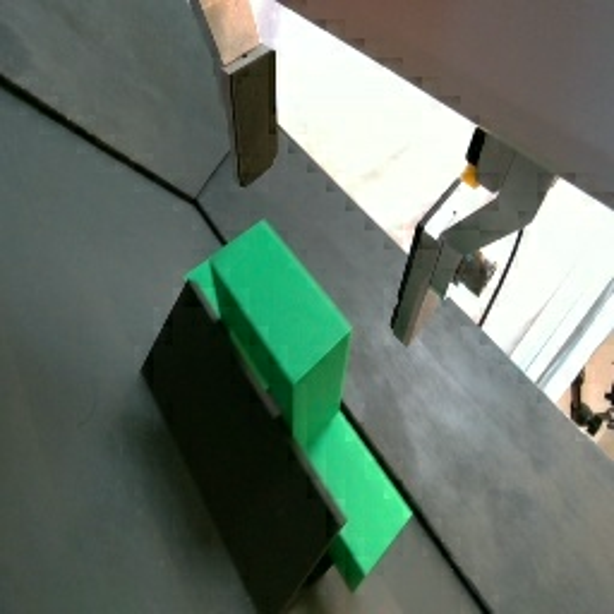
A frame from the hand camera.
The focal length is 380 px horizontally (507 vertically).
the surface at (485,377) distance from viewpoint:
0.425 m
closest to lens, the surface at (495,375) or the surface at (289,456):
The surface at (289,456)
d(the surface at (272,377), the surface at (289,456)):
0.026 m
